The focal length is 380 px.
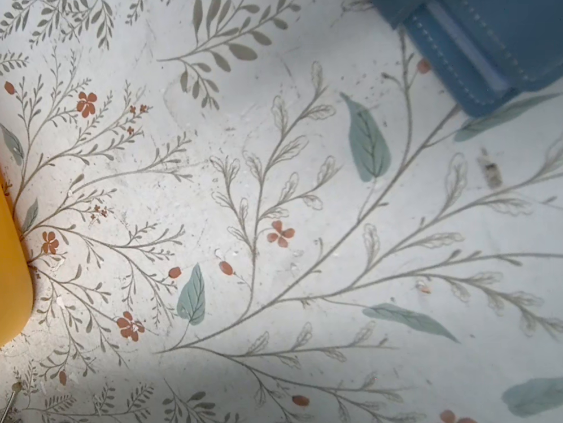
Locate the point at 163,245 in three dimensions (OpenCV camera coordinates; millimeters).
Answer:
(-66, 17, 203)

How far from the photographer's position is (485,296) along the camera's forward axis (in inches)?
6.89

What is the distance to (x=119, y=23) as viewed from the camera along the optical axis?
0.190 m

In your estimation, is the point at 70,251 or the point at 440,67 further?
the point at 70,251

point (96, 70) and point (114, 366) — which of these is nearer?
point (96, 70)

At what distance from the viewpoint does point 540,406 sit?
0.178 metres

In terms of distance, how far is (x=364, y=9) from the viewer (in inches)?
6.55

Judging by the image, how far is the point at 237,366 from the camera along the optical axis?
205 millimetres

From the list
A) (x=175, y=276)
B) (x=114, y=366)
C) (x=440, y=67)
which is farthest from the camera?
(x=114, y=366)

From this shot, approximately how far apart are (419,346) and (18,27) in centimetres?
26.9

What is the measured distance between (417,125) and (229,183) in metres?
0.081

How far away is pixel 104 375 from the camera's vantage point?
23.0cm

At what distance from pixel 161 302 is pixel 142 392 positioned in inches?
2.48

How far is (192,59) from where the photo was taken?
18.4 cm

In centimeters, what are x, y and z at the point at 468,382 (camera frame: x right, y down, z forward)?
(7.3, 6.6, 18.1)

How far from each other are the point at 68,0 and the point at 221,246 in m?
0.155

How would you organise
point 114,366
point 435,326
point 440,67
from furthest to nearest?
point 114,366 > point 435,326 > point 440,67

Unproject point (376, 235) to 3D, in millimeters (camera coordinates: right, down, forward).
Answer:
(38, 10, 179)

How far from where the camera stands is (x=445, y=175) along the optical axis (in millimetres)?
171

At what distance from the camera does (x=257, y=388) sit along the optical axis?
0.670 feet

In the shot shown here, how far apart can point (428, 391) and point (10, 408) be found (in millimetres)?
299

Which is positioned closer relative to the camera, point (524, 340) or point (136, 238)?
point (524, 340)

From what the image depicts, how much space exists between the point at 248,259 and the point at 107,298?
0.098 m
